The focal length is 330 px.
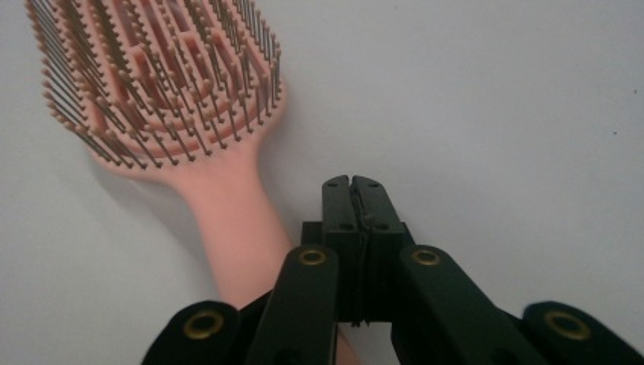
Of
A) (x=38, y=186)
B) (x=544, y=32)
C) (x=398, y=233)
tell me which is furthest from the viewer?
(x=544, y=32)

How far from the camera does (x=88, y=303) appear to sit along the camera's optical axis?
0.099m

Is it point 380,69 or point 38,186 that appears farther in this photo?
point 380,69

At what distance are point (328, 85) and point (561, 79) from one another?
0.104m

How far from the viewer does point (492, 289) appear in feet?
0.350

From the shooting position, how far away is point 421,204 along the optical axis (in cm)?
11.7

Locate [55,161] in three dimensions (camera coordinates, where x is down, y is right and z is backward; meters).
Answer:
(-0.008, -0.094, -0.116)

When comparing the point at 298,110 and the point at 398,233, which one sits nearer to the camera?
the point at 398,233

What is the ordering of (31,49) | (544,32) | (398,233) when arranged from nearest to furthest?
(398,233) < (31,49) < (544,32)

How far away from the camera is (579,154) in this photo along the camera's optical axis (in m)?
0.130

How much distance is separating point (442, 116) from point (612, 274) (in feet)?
0.261

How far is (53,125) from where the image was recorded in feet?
0.400

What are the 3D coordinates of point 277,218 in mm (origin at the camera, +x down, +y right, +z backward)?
(10, -12, -92)

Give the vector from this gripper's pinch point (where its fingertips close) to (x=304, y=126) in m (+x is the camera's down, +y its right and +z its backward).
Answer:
(-0.030, -0.015, -0.015)

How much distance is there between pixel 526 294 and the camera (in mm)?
107

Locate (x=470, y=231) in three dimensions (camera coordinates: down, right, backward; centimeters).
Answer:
(1.7, 5.2, -11.4)

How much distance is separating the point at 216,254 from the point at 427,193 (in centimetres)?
7.5

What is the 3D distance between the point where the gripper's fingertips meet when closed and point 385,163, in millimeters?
24

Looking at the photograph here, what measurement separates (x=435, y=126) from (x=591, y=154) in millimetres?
63

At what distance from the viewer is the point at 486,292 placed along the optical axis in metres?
0.106

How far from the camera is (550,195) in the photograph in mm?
122

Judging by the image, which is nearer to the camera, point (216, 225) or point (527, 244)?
point (216, 225)

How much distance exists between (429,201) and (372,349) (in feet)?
0.174

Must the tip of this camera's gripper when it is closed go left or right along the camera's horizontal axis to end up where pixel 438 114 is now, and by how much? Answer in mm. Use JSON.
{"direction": "right", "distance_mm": 39}

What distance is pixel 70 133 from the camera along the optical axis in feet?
0.398

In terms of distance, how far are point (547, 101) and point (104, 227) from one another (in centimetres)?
17.9

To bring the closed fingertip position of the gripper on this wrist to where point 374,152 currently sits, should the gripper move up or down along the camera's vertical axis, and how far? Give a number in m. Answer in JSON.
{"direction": "up", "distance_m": 0.020}
